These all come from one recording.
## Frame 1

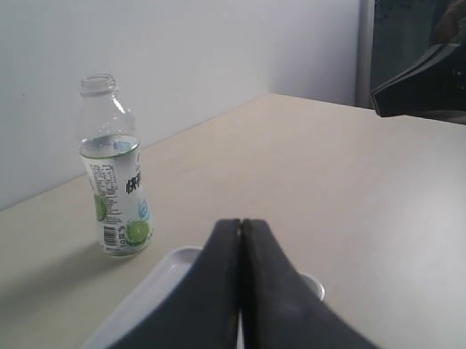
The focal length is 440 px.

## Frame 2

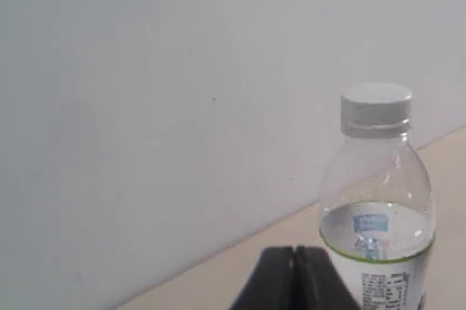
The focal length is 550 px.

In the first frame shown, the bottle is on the left.
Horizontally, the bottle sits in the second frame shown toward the right.
